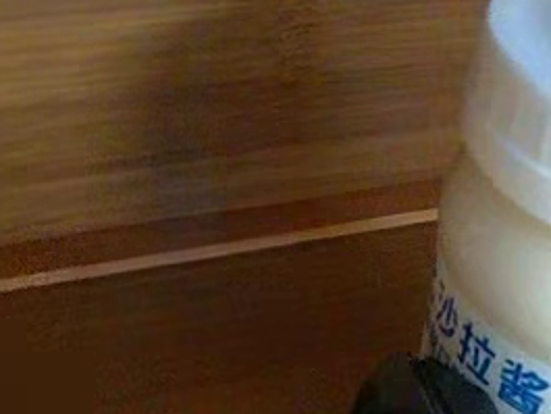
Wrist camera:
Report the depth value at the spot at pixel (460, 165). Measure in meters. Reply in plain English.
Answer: Looking through the camera, the spot at pixel (460, 165) is about 0.097 m away.
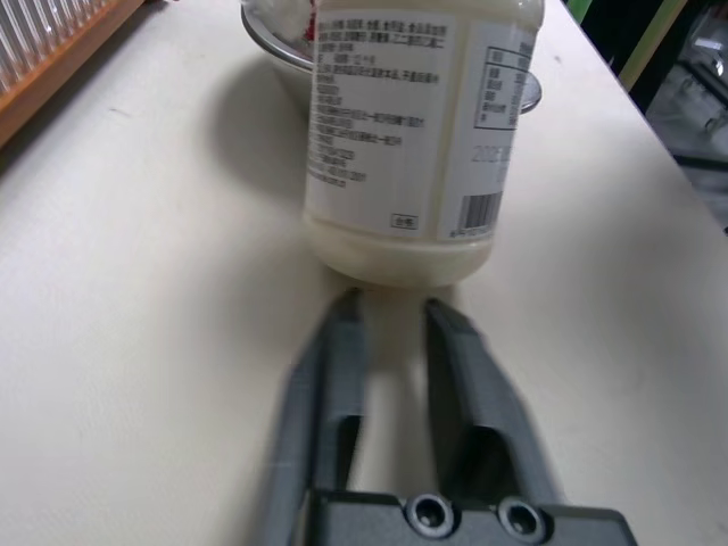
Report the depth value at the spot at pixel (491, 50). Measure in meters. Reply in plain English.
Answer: Looking through the camera, the spot at pixel (491, 50) is about 0.099 m away.
